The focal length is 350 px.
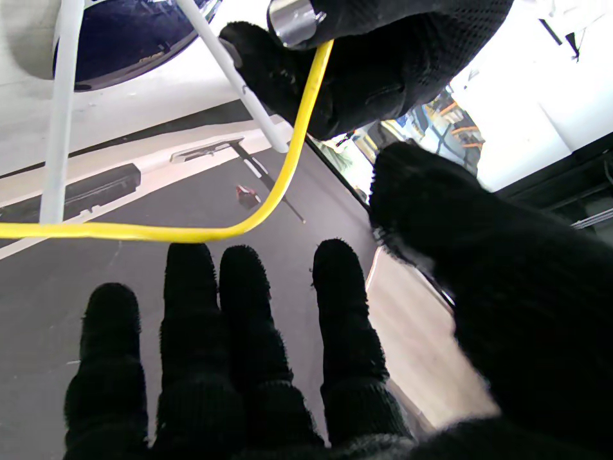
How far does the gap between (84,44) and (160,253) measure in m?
0.318

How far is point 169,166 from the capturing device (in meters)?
0.641

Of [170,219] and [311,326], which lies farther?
[311,326]

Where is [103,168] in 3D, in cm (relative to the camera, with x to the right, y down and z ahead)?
(-32.2, -9.8, 53.6)

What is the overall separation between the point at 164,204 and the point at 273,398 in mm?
560

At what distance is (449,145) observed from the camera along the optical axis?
234.1cm

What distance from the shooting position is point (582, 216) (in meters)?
3.090

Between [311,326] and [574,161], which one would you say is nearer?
[311,326]

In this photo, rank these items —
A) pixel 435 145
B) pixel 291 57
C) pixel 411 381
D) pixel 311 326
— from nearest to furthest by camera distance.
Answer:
pixel 291 57, pixel 311 326, pixel 411 381, pixel 435 145

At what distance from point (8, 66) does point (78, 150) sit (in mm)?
234

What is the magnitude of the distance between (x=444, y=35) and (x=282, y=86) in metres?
0.071

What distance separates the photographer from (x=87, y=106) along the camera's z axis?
415 mm

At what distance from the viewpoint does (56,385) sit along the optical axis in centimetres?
37.9

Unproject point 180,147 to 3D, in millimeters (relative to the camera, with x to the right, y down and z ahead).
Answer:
(-251, -163, 681)

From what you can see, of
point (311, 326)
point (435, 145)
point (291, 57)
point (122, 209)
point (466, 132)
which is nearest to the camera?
point (291, 57)

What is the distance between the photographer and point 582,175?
10.303 feet

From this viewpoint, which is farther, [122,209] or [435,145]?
[435,145]

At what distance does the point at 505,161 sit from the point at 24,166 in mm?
3865

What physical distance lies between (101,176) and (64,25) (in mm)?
348

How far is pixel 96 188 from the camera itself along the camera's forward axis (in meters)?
0.515

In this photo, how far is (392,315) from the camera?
2.967 feet

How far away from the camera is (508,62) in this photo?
3033 millimetres

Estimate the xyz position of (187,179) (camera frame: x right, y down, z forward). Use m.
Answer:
(-0.229, -0.096, 0.661)
